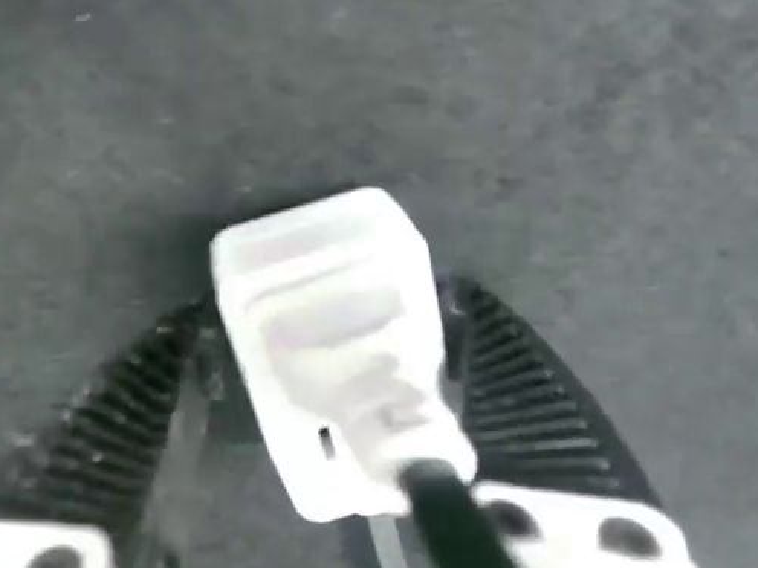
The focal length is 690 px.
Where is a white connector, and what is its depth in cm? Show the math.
Location: (324, 284)
Edge pixels: (248, 390), (441, 333)
Size in pixels = sqrt((441 - 248)**2 + (390 - 333)**2) = 201 px
Actual size ~ 3.1 cm
Depth = focal length * actual size / size in pixels = 690 * 3.1 / 201 = 10.6 cm
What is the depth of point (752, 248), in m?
0.120
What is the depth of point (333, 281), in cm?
10.1
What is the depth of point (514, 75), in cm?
10.3
